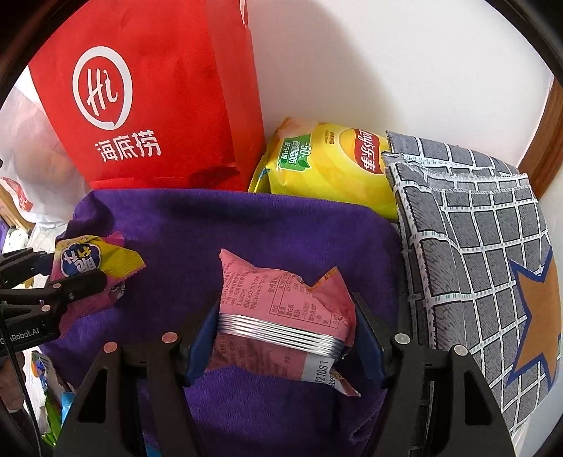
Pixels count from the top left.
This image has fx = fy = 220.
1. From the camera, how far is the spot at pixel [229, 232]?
Approximately 188 mm.
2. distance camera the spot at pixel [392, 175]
Approximately 150 mm.
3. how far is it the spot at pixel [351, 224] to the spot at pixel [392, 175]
Approximately 52 mm.
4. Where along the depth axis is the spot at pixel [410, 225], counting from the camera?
Approximately 129 mm.
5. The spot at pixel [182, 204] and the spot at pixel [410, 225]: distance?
Approximately 192 mm.
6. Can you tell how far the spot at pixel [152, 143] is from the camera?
Approximately 141 mm.
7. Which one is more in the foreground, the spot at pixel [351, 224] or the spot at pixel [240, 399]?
The spot at pixel [240, 399].
